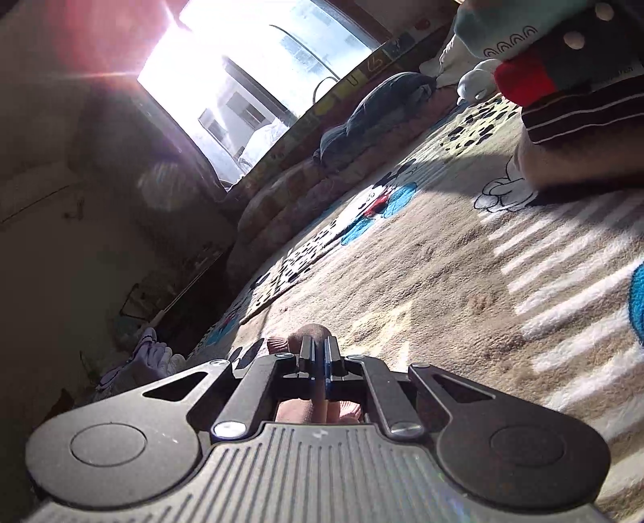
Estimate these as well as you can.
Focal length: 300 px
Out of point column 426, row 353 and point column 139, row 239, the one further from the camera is point column 139, row 239.
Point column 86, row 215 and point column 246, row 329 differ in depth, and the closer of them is point column 246, row 329.
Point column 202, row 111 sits 165 cm from the camera.
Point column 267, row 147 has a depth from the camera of 167 cm.
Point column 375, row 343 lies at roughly 24 cm from the camera.
